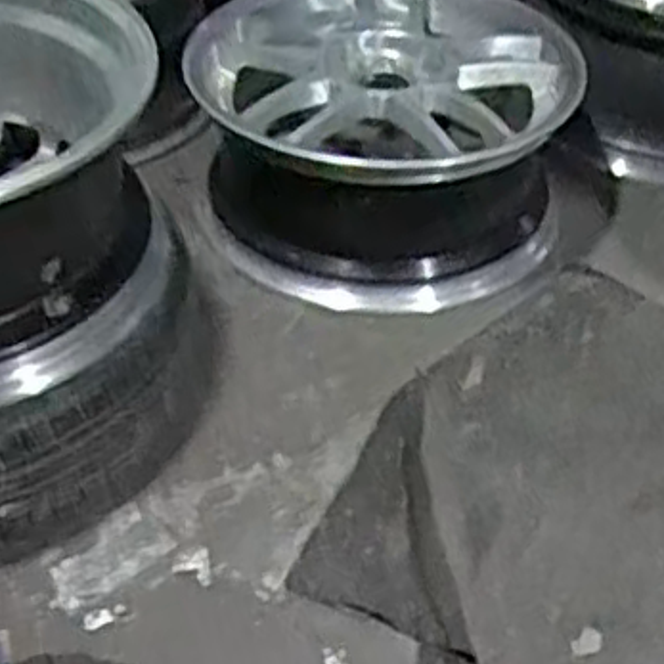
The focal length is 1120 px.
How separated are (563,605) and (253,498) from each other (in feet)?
0.987

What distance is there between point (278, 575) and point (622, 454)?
0.365m

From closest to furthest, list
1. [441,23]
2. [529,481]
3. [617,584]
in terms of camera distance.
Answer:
[617,584]
[529,481]
[441,23]

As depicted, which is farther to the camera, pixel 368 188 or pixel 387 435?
pixel 368 188

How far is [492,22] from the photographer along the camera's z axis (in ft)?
4.877

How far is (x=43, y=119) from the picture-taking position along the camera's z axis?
1.188 metres

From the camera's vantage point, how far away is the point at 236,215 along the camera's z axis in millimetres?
1236

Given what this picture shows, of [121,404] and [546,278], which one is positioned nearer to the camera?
[121,404]

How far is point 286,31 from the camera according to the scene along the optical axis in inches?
55.99

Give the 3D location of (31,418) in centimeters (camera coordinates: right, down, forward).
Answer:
(-25.5, 7.3, 95.0)

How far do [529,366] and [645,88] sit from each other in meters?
0.525

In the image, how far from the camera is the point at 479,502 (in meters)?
1.039

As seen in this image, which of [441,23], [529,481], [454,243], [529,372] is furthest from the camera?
[441,23]

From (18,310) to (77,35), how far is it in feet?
1.017

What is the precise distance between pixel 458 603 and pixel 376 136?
25.90 inches

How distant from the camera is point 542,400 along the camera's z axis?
1157 millimetres

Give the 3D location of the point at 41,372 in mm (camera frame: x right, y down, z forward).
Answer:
(-247, 34, 952)

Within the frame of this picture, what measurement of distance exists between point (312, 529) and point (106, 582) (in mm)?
189

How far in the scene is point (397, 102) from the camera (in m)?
1.268

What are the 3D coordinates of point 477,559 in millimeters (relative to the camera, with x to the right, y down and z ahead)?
(130, 203, 987)

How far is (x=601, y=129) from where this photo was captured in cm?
155.6

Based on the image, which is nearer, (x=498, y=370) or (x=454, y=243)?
(x=498, y=370)

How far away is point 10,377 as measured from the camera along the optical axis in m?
0.941
